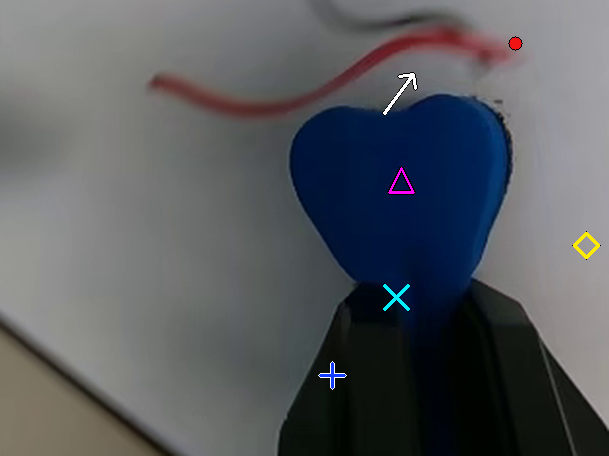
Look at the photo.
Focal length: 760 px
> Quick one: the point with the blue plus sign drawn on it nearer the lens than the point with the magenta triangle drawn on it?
yes
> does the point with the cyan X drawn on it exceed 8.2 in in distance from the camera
no
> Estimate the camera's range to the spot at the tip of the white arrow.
around 6.3 in
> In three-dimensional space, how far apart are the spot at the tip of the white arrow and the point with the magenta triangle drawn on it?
around 1.8 in
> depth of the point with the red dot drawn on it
around 5.9 in
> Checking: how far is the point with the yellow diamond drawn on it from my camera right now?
around 5.9 in
